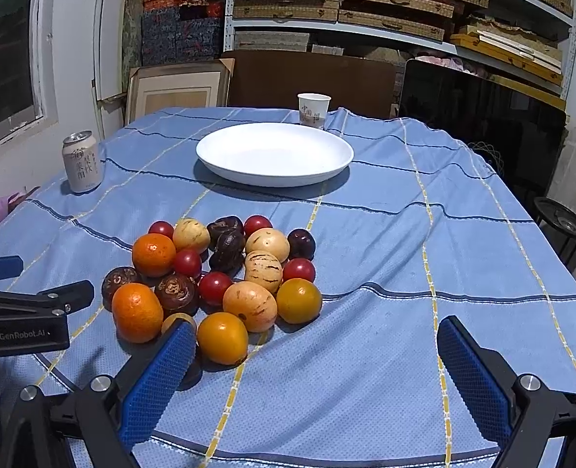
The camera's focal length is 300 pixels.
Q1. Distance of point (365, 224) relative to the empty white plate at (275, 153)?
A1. about 23.9cm

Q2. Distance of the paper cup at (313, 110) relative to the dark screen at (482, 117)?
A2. about 110.2cm

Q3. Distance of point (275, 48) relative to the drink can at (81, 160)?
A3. about 130.0cm

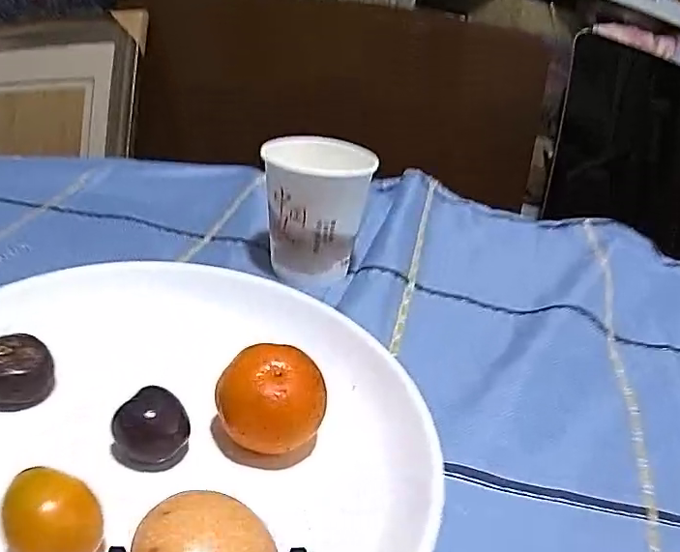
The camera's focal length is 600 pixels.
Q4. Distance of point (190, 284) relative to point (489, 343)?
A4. about 18.5cm

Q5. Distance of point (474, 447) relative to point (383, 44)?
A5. about 102.1cm

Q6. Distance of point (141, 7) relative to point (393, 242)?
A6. about 101.3cm

